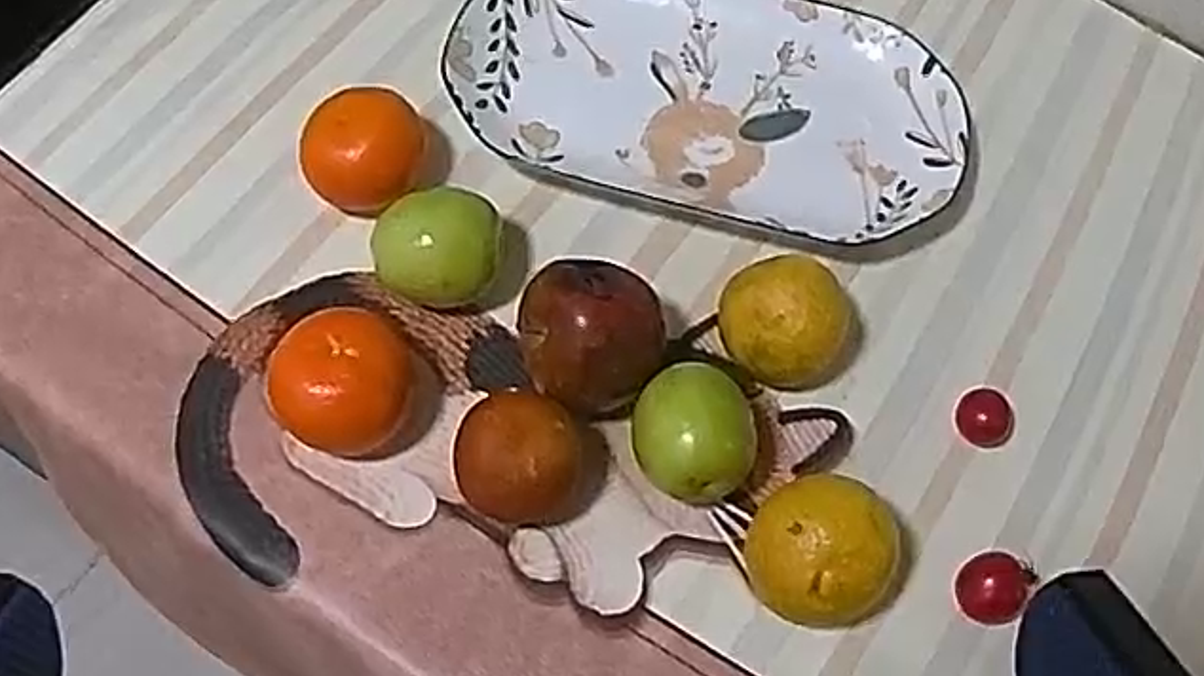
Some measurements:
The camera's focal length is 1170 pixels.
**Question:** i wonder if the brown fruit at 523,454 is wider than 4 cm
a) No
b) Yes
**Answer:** b) Yes

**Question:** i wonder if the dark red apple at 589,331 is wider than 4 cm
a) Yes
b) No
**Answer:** a) Yes

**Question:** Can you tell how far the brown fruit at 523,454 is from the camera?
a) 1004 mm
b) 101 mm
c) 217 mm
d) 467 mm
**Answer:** d) 467 mm

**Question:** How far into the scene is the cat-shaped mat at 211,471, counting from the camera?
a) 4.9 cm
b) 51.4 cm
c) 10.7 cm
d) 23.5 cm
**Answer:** b) 51.4 cm

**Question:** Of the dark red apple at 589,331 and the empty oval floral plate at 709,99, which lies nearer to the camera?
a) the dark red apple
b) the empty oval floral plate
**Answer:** a) the dark red apple

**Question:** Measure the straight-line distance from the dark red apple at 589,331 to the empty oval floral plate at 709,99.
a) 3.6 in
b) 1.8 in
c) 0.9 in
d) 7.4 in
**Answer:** d) 7.4 in

